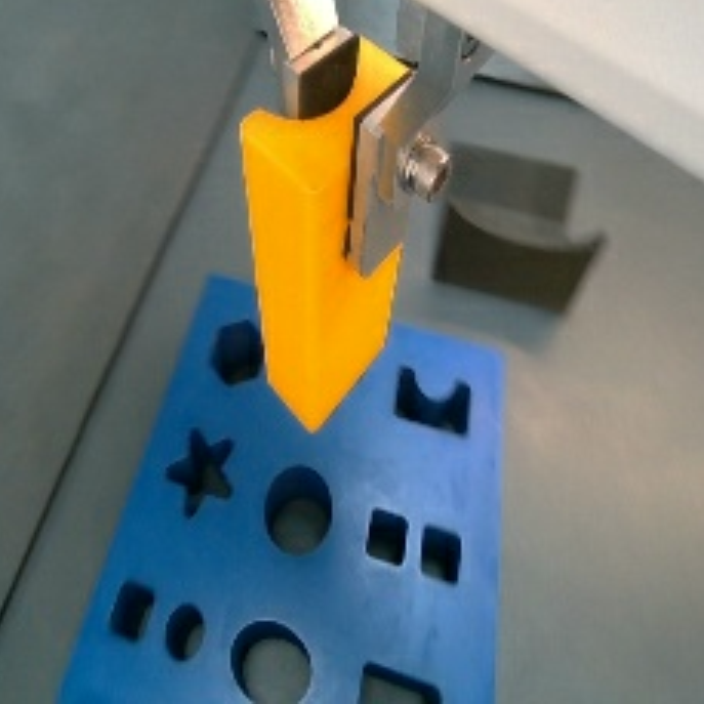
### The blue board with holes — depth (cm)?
about 33 centimeters

